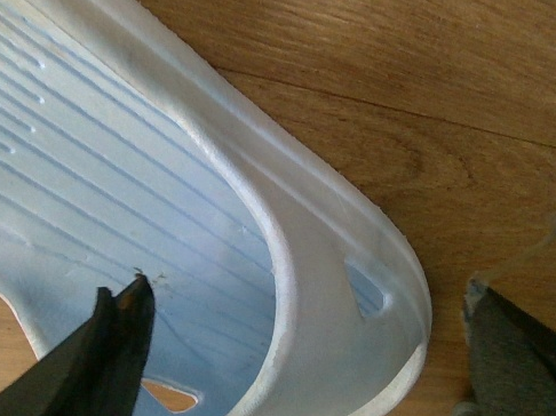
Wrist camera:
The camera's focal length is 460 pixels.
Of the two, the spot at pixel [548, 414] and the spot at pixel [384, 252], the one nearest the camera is the spot at pixel [548, 414].
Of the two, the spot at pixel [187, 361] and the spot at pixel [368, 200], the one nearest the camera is the spot at pixel [368, 200].
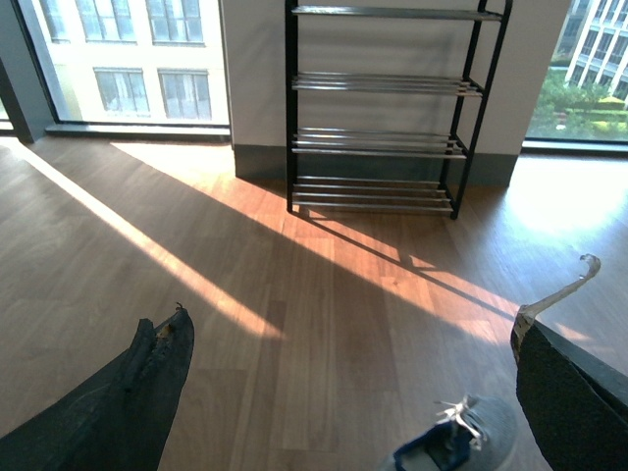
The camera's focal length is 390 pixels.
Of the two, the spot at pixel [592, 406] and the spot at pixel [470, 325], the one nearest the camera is the spot at pixel [592, 406].
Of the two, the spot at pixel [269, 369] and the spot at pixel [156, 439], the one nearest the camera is the spot at pixel [156, 439].
